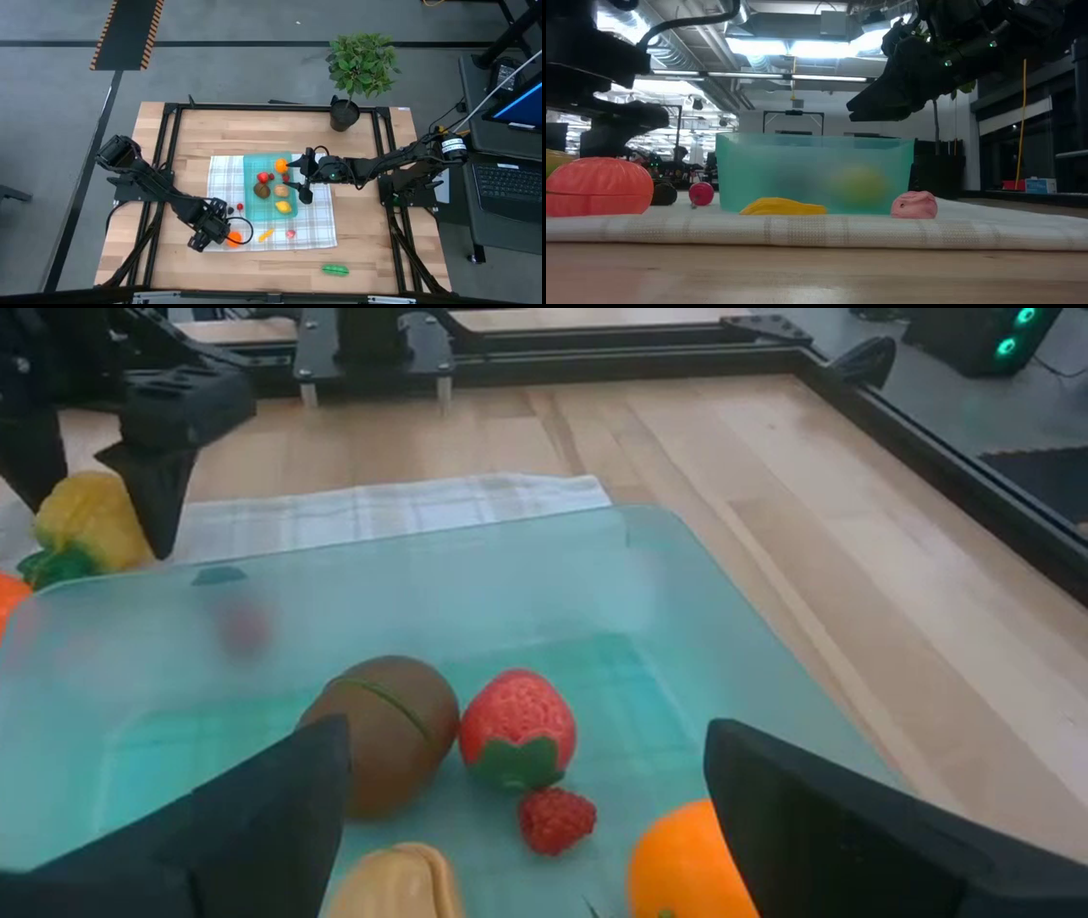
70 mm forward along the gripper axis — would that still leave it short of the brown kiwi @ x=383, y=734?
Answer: yes
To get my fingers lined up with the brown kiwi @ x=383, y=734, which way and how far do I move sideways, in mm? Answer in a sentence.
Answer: That's 39 mm to the left.
